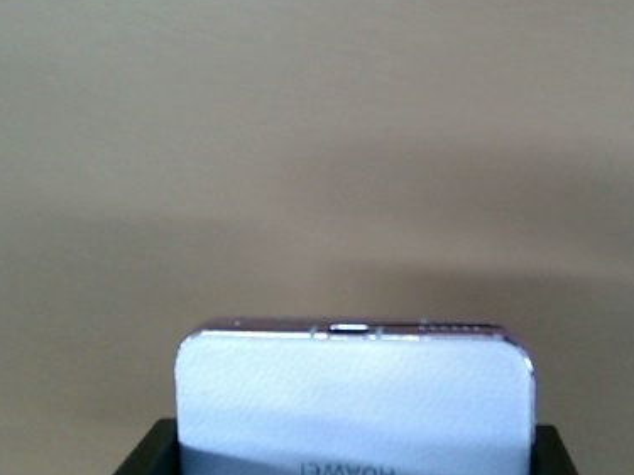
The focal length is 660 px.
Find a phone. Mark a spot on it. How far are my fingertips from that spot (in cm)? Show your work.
Where the fingertips would meet: at (363, 447), depth ~ 16.4 cm
Phone: at (355, 452), depth ~ 13.4 cm
Ahead = object depth - fingertip depth = 13.4 - 16.4 = -3.0 cm
Right of the fingertips ~ 0.0 cm
Down from the fingertips ~ -1.0 cm
Distance = sqrt(ahead**2 + right**2 + down**2) = sqrt((-3.0)**2 + 0.0**2 + (-1.0)**2) = 3.2 cm
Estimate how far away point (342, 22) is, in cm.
25.0
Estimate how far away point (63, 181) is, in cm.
26.2
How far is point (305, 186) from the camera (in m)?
0.261
